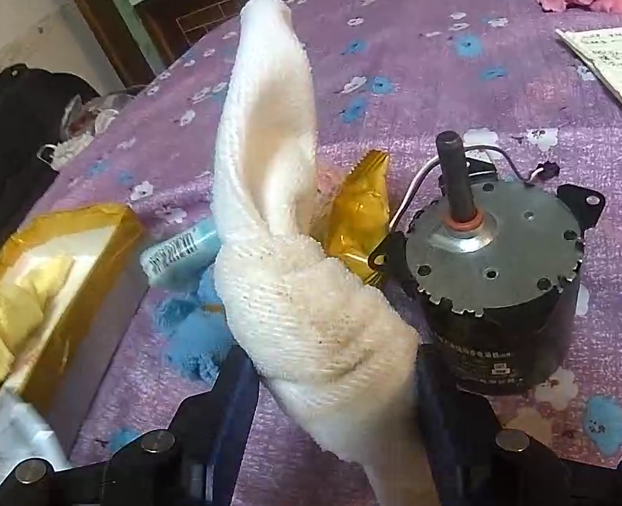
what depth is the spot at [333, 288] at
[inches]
4.2 inches.
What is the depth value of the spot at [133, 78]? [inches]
Roughly 60.1 inches.
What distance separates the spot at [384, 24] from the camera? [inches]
Approximately 16.3 inches.
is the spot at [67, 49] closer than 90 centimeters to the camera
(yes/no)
No.
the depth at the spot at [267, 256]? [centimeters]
Around 10.6 centimeters.
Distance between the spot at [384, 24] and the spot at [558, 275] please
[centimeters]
My estimate is 38.9 centimeters.
